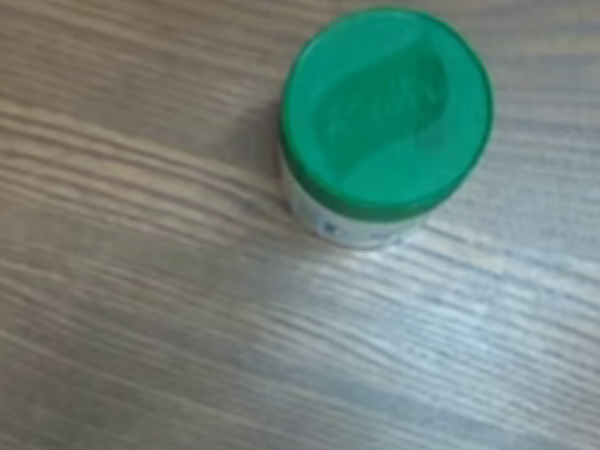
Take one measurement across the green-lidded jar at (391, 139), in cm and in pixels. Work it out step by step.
True span ≈ 6.4 cm
Opposite edges: (303, 51), (449, 197)
Apparent span = √((449 - 303)² + (197 - 51)²) = 206 px
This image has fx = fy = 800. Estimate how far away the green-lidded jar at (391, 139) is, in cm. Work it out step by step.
Depth = focal length · true span / apparent span = 800 · 6.4 / 206 = 24.9 cm
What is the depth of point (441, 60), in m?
0.244
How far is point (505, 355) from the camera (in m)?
0.316
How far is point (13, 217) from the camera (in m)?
0.337
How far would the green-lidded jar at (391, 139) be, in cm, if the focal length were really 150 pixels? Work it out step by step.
Depth = focal length · true span / apparent span = 150 · 6.4 / 206 = 4.7 cm
